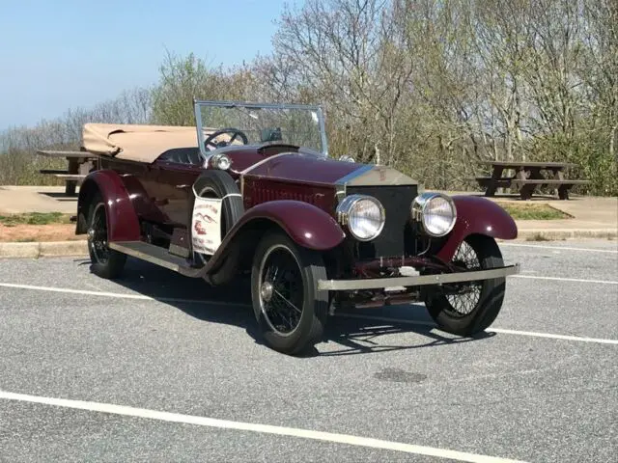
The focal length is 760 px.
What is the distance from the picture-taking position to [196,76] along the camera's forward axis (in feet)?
67.2

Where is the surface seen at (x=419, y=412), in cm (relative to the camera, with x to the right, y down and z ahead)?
(59, 96, 407)

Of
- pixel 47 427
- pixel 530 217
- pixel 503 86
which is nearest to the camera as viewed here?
pixel 47 427

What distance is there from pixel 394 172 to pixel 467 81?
17.1 metres

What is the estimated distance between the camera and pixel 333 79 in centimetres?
2145

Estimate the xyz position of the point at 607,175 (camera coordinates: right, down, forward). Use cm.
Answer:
(711, -134, 1819)

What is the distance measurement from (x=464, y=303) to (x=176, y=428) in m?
2.89

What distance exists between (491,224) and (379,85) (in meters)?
16.4

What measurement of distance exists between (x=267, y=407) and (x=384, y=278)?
1.30 metres

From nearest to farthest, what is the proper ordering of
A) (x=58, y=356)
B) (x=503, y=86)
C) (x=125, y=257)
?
(x=58, y=356)
(x=125, y=257)
(x=503, y=86)

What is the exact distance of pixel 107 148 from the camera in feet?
25.9

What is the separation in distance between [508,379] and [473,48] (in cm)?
1802

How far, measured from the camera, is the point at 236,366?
15.9 feet

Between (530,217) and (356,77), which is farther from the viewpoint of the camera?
(356,77)

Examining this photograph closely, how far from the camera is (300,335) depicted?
4953 millimetres

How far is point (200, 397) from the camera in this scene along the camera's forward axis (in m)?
4.20

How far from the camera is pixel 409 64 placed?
70.6 feet

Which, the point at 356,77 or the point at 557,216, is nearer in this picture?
the point at 557,216

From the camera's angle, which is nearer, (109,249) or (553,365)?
(553,365)

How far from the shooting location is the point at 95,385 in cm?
437

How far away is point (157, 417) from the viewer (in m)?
3.88

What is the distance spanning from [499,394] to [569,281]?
4271 millimetres

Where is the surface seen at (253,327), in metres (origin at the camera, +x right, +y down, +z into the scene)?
(-0.43, 0.74, 5.91)
